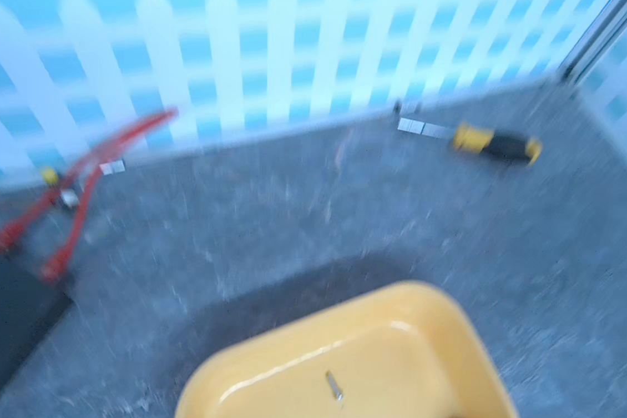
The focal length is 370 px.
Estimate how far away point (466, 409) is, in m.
0.340
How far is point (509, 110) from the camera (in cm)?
54.1
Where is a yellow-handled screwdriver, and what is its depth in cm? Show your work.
Position in the image: (509, 146)
Edge pixels: (399, 123), (540, 152)
Apparent span = sqrt((540 - 399)^2 + (152 - 123)^2) = 144 px
True span: about 18.2 cm
Depth = focal length * true span / apparent span = 370 * 18.2 / 144 = 46.8 cm
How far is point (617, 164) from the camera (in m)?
0.527
